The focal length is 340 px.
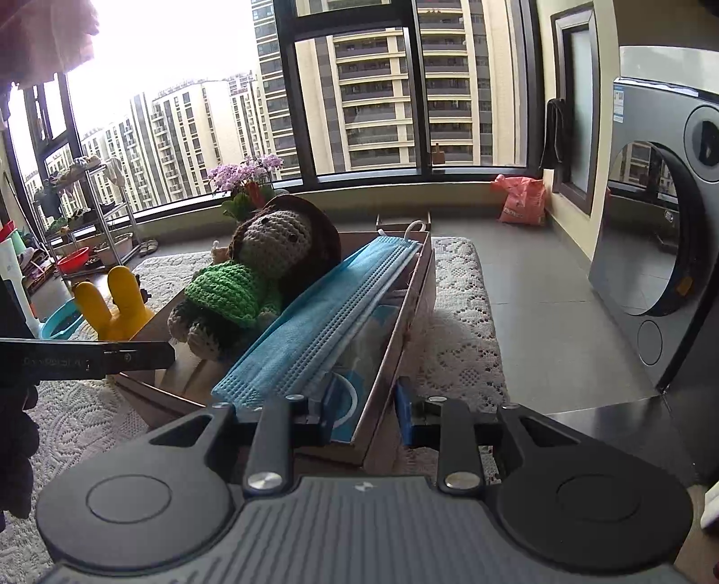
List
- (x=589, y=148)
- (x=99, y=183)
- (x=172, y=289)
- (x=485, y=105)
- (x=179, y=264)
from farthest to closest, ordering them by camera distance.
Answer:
(x=99, y=183), (x=485, y=105), (x=589, y=148), (x=179, y=264), (x=172, y=289)

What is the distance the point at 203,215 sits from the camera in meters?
2.00

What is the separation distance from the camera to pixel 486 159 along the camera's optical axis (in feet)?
5.80

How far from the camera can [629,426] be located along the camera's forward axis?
651 millimetres

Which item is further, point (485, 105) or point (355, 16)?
point (485, 105)

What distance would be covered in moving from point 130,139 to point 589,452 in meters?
2.82

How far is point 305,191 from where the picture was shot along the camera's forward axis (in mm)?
1937

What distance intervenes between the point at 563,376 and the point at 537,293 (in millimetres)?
423

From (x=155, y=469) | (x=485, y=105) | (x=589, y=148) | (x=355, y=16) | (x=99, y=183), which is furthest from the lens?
(x=99, y=183)

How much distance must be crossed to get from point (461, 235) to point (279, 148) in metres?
1.19

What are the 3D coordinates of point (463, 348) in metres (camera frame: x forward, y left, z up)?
(0.260, -0.081, -0.036)

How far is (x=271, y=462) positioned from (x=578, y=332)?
3.909 feet

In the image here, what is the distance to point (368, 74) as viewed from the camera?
60.35 inches

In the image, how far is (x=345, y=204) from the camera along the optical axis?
1909 mm

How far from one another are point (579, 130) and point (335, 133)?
1322 mm

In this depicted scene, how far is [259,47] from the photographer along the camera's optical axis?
4.791ft

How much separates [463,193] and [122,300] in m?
1.81

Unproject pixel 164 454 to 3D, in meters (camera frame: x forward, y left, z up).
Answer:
(0.063, 0.047, -0.035)

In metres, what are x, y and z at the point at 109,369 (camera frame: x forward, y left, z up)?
(0.153, 0.149, -0.039)

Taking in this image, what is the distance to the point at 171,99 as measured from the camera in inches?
65.65

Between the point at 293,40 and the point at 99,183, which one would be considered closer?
the point at 293,40

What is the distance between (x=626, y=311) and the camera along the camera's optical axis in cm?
81.8

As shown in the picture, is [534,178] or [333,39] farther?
[534,178]
